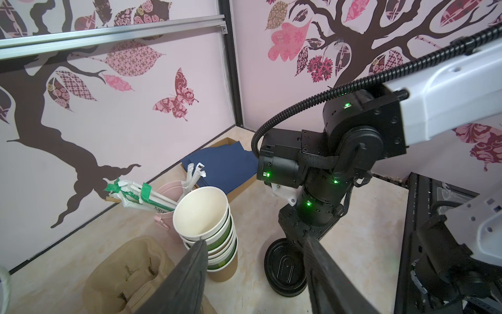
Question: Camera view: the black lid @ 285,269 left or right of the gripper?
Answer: right

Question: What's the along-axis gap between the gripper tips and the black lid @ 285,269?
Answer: about 15.8 cm

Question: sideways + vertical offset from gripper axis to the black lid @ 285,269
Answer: right by 6.7 cm / down by 28.2 cm

